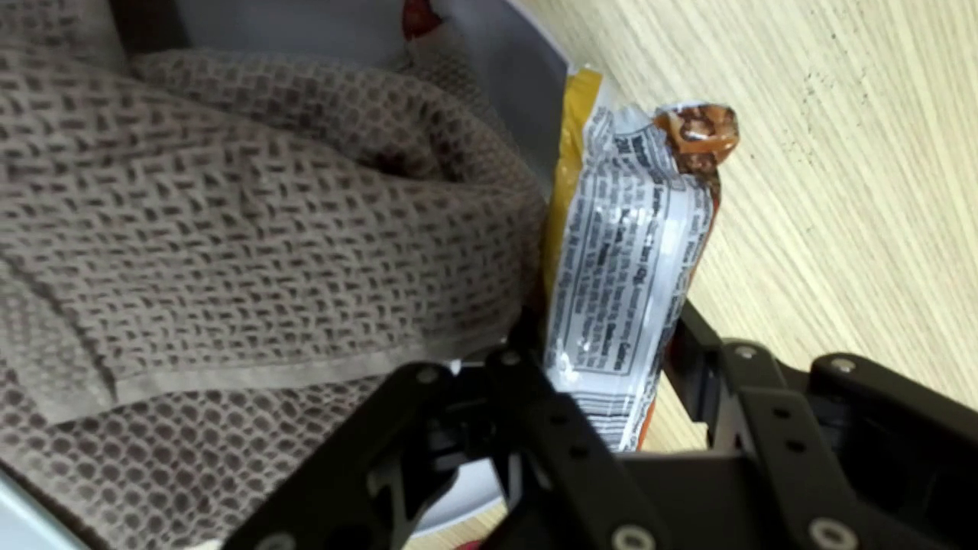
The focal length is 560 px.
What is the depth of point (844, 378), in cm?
11.6
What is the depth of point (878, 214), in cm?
22.4
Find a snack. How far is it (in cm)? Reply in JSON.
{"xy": [636, 178], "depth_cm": 12.5}
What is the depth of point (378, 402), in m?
0.110
